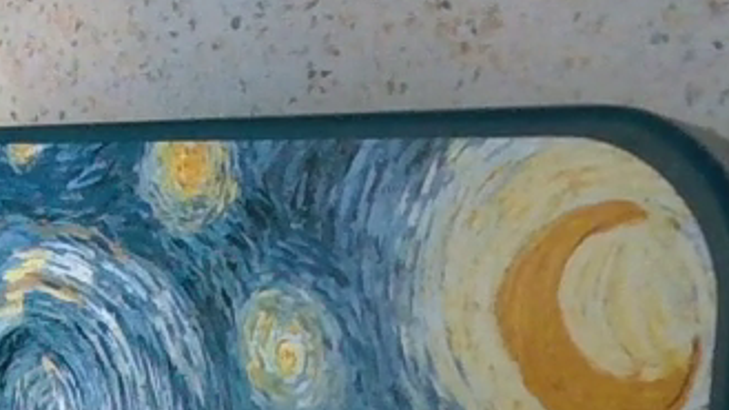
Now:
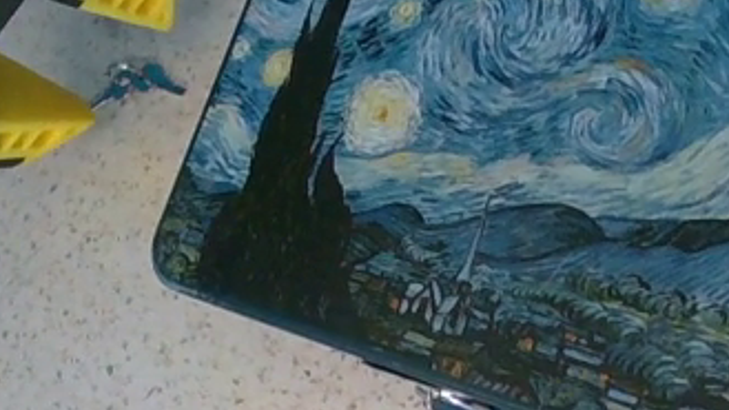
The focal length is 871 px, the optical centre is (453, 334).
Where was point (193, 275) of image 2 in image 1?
out of view
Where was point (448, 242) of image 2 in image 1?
out of view
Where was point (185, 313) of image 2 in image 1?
out of view
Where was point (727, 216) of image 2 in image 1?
out of view
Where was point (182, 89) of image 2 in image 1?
out of view
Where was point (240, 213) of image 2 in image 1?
out of view
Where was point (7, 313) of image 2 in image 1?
out of view
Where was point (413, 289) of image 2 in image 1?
out of view
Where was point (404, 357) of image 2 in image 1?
out of view
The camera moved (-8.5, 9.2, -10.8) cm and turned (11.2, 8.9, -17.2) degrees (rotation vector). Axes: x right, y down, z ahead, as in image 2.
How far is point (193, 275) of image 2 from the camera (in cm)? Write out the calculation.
Same point in image 1: out of view, so can't triangulate
Depth by eye ≈ 23.9 cm
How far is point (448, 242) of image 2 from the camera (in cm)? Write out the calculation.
Same point in image 1: out of view, so can't triangulate
Depth by eye ≈ 20.8 cm
